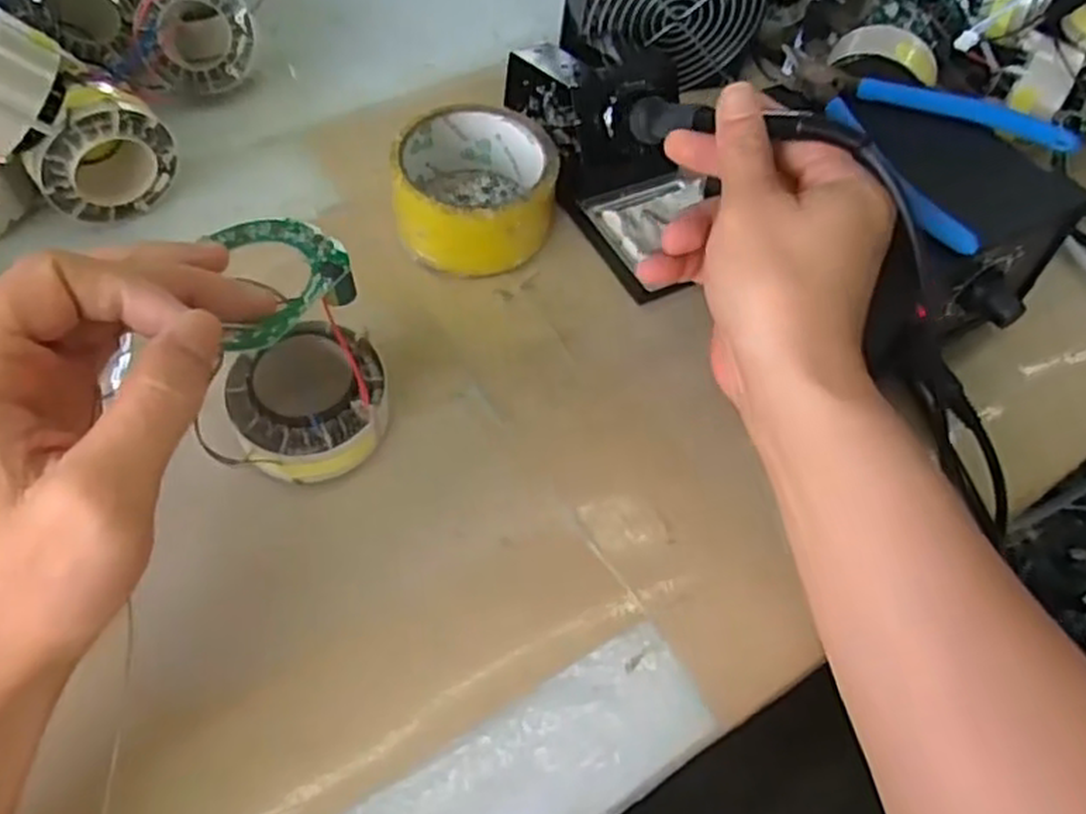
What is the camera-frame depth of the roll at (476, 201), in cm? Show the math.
Opposite edges: (476, 104), (476, 277)
True size across the view: about 9.3 cm
Apparent size = 277 - 104 = 173 px
Focal length: about 820 px
Distance = focal length * true size / apparent size = 820 * 9.3 / 173 = 44.1 cm
